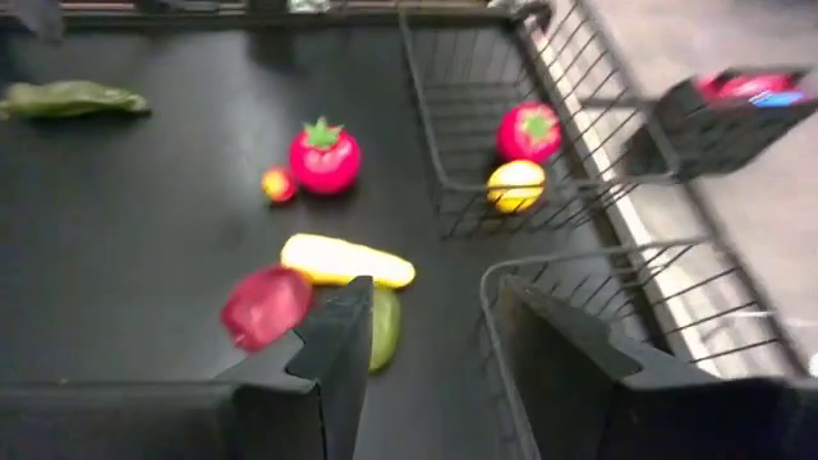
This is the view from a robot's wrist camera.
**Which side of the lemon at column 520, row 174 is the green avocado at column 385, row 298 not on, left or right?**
Right.

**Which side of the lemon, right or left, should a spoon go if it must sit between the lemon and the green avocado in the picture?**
Left.

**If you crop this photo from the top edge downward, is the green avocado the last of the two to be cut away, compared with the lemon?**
Yes.

